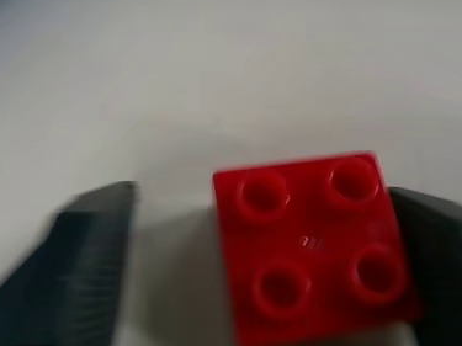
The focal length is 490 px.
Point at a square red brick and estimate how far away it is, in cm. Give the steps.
Location: (312, 248)
Edges: (301, 160), (329, 337)
Apparent size = √((329 − 301)² + (337 − 160)²) = 179 px
Physical size ≈ 3.2 cm
Distance = focal length × physical size ÷ apparent size = 490 × 3.2 ÷ 179 = 8.8 cm
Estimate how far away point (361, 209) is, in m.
0.09
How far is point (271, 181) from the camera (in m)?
0.09
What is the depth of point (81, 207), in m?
0.08
